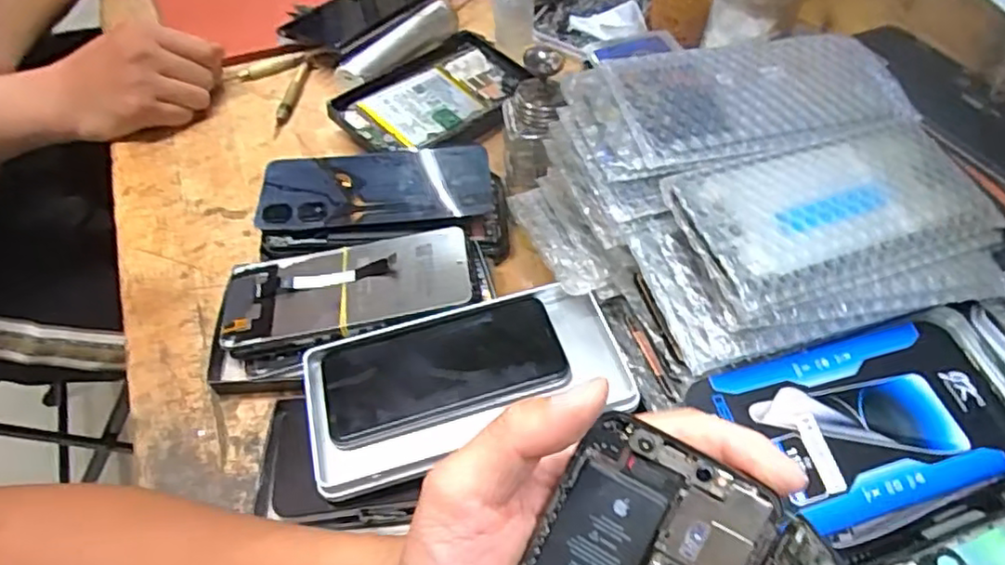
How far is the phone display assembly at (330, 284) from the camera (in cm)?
42.5
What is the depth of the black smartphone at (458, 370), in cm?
38.2
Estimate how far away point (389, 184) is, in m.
0.463
